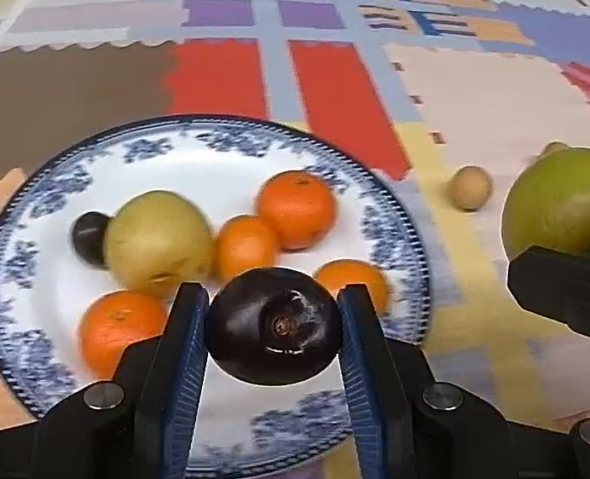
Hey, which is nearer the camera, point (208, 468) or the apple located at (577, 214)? The apple located at (577, 214), I think.
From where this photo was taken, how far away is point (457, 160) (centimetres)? It's roughly 33.7 cm from the lens.
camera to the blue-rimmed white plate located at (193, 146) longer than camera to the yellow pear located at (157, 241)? Yes.
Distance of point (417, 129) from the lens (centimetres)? About 35.5 cm from the camera.
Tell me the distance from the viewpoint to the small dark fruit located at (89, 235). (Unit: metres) It's 0.231 m away.
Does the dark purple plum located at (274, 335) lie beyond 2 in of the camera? Yes.
